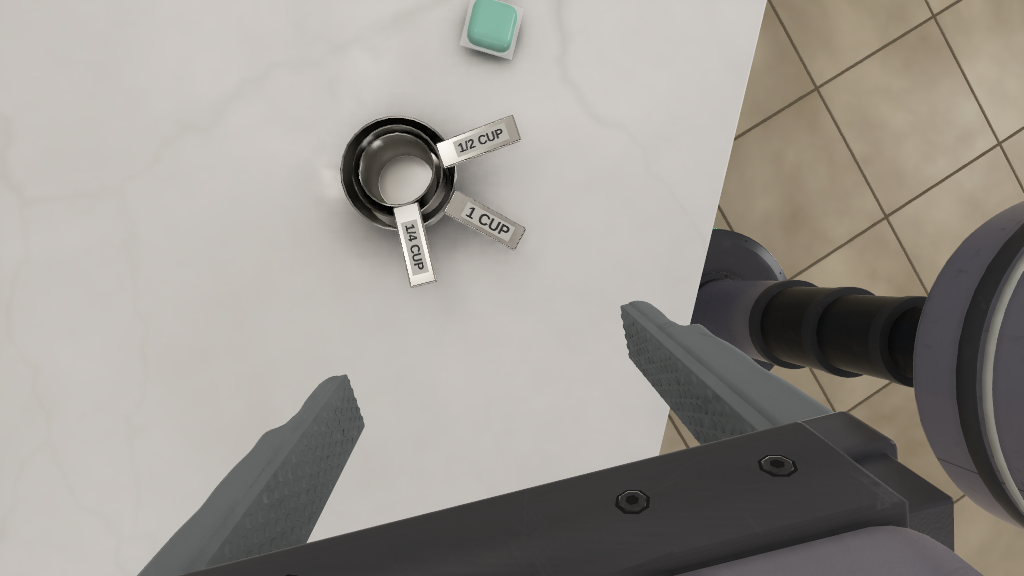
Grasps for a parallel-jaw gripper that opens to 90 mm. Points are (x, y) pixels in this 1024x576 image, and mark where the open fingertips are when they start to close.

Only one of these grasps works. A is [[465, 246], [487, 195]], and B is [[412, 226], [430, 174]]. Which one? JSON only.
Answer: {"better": "A", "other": "slips"}

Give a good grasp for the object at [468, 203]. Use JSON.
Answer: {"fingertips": [[470, 248], [489, 197]]}

